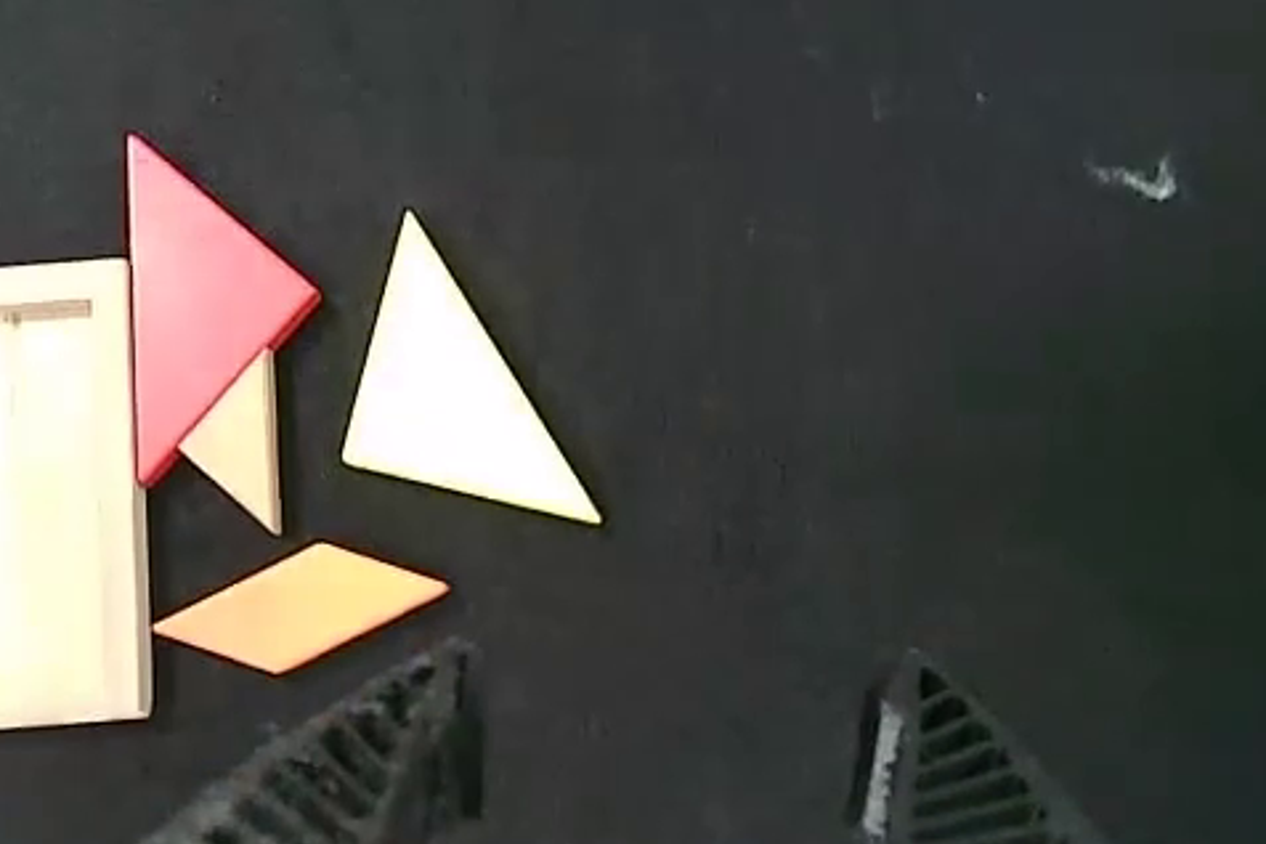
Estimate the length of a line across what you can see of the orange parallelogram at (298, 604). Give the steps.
Real span: about 2.6 cm
Edge pixels: (279, 564), (323, 654)
Span in the image = sqrt((323 - 279)^2 + (654 - 564)^2) = 100 px
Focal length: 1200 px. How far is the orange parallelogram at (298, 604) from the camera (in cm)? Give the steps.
Distance = focal length * real span / span in the image = 1200 * 2.6 / 100 = 31.2 cm
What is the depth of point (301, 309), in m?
0.308
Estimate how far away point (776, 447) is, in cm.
30.0
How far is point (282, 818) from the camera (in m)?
0.099
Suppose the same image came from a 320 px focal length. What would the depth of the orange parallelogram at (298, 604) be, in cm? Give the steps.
Distance = focal length * real span / span in the image = 320 * 2.6 / 100 = 8.3 cm
